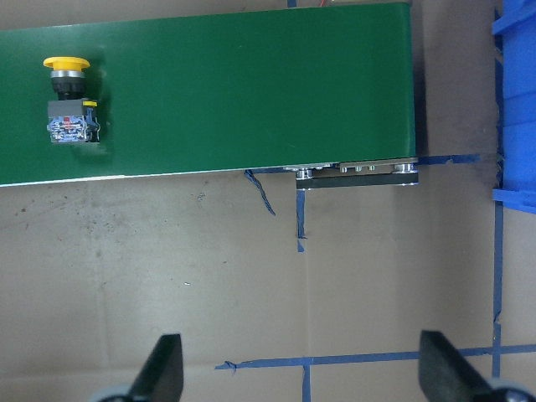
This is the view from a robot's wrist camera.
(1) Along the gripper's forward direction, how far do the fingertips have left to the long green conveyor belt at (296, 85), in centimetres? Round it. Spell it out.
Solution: twenty-four centimetres
